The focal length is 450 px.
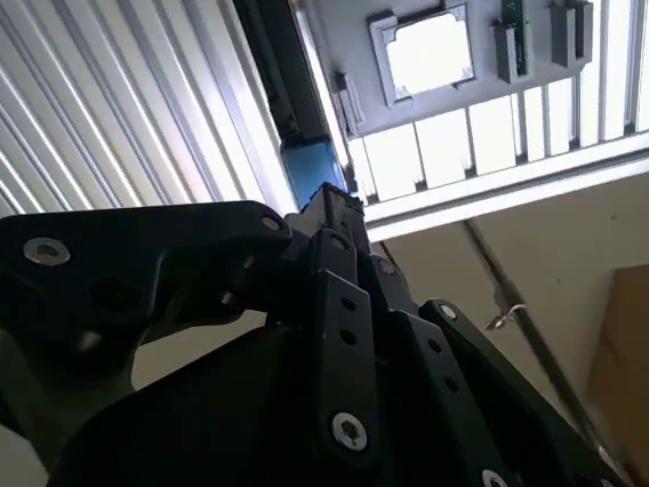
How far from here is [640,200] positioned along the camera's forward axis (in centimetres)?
128.6

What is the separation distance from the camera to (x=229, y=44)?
0.297 meters

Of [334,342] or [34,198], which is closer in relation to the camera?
[334,342]

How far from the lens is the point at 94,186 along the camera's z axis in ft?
1.163

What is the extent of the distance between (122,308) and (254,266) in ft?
0.113

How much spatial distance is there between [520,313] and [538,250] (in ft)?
3.092

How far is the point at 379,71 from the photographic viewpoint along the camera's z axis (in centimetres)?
29.1

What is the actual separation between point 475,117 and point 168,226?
29.3 cm

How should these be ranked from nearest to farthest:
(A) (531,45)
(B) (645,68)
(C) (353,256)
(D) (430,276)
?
(C) (353,256) < (A) (531,45) < (B) (645,68) < (D) (430,276)

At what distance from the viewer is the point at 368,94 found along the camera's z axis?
0.309 meters

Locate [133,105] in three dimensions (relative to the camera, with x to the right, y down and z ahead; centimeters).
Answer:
(-13.8, -9.9, 31.9)

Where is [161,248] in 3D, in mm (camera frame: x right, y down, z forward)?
(-30, 1, 83)

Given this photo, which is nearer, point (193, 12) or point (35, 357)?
point (35, 357)

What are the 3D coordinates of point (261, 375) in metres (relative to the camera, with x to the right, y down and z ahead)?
(-0.010, 0.022, 0.074)

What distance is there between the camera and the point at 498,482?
6.5 cm

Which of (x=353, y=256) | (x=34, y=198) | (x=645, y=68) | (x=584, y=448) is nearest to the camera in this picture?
(x=584, y=448)

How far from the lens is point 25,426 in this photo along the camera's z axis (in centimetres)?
6.4

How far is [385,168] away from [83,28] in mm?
230

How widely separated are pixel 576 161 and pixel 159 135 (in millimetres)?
321

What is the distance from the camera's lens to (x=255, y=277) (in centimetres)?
10.3

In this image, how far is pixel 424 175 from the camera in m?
0.356

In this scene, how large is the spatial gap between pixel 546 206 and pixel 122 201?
48.22 inches

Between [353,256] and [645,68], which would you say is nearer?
[353,256]
